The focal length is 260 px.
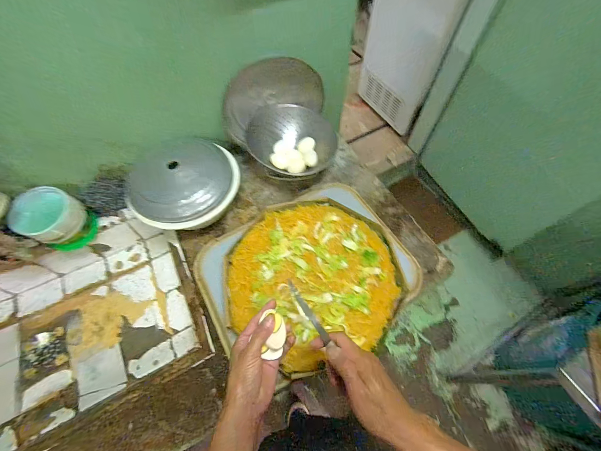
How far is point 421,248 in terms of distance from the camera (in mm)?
623

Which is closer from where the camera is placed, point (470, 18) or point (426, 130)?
point (470, 18)

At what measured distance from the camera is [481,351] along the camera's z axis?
1.169 metres

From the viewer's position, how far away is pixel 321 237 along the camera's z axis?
582mm

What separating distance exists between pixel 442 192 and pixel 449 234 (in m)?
0.242

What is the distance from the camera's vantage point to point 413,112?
1.514 metres

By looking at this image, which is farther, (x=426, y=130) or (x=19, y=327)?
(x=426, y=130)

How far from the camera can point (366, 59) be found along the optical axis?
161.8 cm

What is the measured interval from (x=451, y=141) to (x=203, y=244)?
132.9 centimetres

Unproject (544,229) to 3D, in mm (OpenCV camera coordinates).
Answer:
(974, 17, 1052)

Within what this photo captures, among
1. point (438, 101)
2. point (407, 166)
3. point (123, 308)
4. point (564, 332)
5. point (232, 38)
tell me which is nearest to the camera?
point (232, 38)

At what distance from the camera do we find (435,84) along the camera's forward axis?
133.8 centimetres

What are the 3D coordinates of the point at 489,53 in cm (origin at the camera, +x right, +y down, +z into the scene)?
(76.3, -69.4, 106.6)

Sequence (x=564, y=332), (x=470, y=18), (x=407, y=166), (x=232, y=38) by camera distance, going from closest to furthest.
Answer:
(x=232, y=38)
(x=564, y=332)
(x=470, y=18)
(x=407, y=166)

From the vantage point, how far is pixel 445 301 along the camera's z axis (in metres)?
1.297

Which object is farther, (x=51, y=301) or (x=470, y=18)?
(x=470, y=18)

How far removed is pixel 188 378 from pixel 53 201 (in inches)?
18.81

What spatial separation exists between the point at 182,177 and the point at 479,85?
128.7 centimetres

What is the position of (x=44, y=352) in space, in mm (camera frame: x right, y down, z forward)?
(-602, 297, 619)

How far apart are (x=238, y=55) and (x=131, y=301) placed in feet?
2.179

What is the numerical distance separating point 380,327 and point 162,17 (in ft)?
2.384

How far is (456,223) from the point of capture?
145.4cm

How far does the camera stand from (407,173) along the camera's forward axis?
62.41 inches
